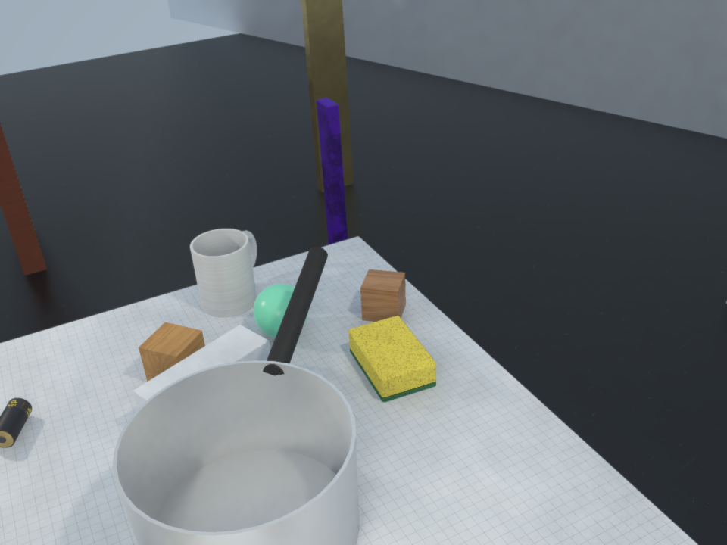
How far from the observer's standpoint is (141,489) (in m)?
0.67

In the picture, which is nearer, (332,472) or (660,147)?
(332,472)

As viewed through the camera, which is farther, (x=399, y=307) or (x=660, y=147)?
(x=660, y=147)

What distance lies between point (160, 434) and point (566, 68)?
3358 millimetres

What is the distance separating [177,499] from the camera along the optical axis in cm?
71.5

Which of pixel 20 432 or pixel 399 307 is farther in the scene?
pixel 399 307

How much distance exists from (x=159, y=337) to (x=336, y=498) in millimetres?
356

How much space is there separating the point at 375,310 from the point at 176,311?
0.27 meters

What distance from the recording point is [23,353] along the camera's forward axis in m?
0.93

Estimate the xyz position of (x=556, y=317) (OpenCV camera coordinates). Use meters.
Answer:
(0.569, 0.133, 2.214)

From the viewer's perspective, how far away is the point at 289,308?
0.76m

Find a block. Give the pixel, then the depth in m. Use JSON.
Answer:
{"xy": [382, 295], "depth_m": 0.925}

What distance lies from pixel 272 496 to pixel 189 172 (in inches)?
105.60

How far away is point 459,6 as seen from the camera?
3.89 metres

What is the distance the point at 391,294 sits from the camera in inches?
36.29

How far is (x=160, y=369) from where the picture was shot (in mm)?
848

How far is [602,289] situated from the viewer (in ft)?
7.63

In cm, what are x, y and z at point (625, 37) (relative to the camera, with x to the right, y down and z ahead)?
(117.2, -105.3, 337.1)

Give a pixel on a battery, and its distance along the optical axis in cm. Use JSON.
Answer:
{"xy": [13, 421], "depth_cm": 79.2}
